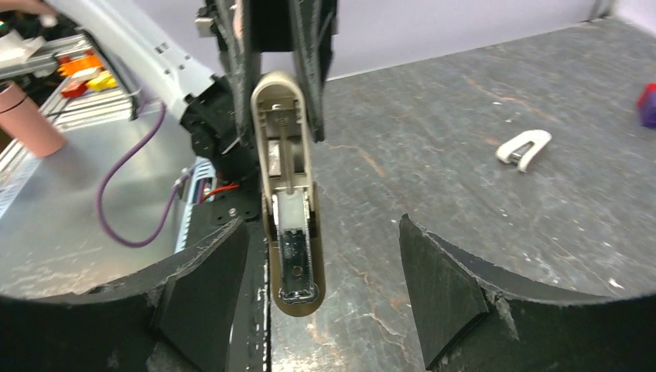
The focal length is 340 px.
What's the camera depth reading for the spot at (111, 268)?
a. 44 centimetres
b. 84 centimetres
a.
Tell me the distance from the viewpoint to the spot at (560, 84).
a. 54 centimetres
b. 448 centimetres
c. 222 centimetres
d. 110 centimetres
a.
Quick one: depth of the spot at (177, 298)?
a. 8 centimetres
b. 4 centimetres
a.
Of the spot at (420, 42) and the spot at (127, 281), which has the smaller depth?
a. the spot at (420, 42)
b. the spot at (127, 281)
b.
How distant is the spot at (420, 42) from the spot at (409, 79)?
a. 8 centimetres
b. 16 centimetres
b.
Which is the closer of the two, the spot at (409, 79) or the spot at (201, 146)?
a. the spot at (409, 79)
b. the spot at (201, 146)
b.
